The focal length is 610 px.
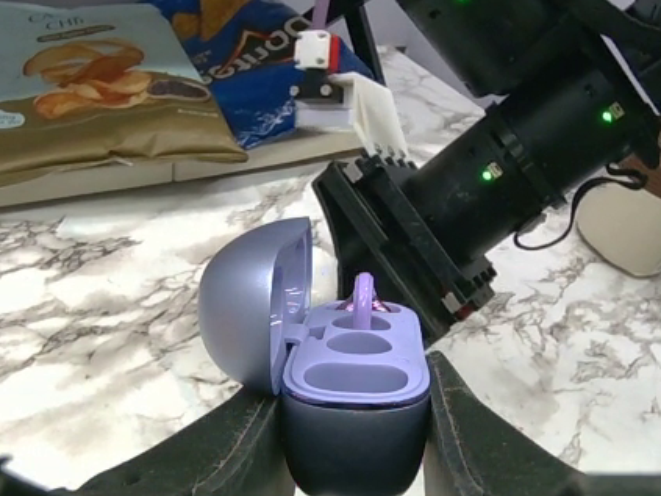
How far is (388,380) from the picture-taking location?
0.111 metres

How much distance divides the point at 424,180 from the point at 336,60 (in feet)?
0.264

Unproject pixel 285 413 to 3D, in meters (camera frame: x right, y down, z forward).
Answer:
(-0.008, 0.029, 0.107)

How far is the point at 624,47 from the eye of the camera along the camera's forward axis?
25.0cm

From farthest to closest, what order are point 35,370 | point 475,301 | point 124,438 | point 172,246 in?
point 172,246 > point 35,370 > point 124,438 > point 475,301

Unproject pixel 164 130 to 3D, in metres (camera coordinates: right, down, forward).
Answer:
(-0.124, -0.088, 0.482)

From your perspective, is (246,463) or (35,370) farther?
(35,370)

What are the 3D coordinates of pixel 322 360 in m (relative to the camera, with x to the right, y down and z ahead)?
(-0.001, 0.021, 0.113)

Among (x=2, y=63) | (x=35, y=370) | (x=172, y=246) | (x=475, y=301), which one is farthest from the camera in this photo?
(x=2, y=63)

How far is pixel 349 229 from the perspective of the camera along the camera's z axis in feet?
1.008

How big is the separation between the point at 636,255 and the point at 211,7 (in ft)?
1.664

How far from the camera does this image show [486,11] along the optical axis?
258 millimetres

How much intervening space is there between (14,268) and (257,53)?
1.015ft

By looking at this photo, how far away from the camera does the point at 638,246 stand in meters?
0.575

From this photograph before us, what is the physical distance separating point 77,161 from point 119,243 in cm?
6.3

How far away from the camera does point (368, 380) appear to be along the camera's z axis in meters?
0.111

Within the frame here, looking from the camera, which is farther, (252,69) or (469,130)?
(252,69)

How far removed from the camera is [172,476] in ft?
0.253

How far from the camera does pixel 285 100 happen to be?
0.562 metres

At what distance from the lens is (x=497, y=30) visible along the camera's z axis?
0.260 m

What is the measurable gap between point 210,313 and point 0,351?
30.6cm

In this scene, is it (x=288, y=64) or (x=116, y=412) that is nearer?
(x=116, y=412)

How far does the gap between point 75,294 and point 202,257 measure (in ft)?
0.305
